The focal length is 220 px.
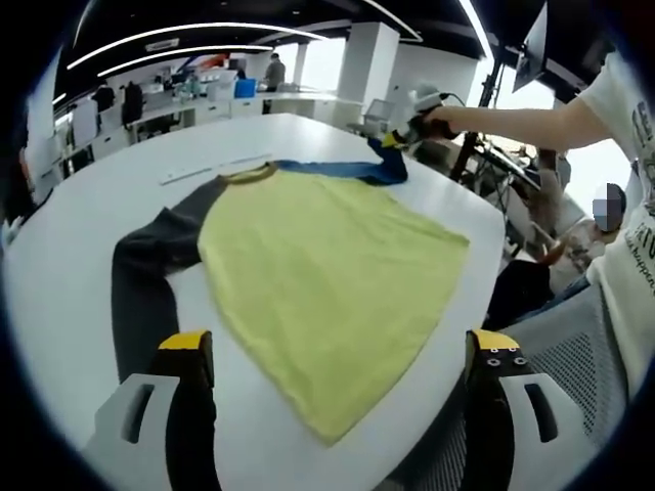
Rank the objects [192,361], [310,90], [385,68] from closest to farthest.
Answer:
[192,361] < [385,68] < [310,90]

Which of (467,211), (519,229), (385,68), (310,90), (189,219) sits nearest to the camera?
(189,219)

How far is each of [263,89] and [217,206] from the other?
4.69 metres

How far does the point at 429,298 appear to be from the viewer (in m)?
0.24

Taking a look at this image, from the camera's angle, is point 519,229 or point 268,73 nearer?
point 519,229

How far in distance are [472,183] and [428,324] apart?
76.97 inches

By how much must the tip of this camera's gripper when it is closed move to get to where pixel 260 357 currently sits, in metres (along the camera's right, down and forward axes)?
(-0.064, 0.051, 0.038)

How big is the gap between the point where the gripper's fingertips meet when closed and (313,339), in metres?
0.07

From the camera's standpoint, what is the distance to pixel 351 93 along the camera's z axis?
363.4 centimetres

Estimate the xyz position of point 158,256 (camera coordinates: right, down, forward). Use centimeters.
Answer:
(-21.2, 1.7, 19.3)

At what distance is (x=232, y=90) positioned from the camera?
177.4 cm

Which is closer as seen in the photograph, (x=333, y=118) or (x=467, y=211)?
(x=467, y=211)

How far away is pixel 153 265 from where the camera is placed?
0.613 feet

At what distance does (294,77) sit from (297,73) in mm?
148

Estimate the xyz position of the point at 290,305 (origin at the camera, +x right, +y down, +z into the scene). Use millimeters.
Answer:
(-47, 64, 208)

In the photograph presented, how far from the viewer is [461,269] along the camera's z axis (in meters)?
0.29

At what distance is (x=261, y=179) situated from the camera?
0.39m

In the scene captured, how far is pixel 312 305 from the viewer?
0.21m

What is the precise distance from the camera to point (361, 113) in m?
3.39

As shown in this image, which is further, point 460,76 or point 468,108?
point 460,76

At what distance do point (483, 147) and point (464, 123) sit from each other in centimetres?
46.6

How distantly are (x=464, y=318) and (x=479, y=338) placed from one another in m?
0.17

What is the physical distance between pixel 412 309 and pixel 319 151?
502mm

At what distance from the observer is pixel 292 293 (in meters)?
0.22

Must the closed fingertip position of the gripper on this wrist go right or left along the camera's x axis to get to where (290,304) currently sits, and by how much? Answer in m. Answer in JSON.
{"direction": "left", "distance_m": 0.044}

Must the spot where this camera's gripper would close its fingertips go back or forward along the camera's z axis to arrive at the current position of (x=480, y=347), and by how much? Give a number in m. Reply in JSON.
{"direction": "back", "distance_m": 0.045}

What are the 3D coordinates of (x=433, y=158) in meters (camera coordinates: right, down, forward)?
(1.229, -1.062, 2.424)
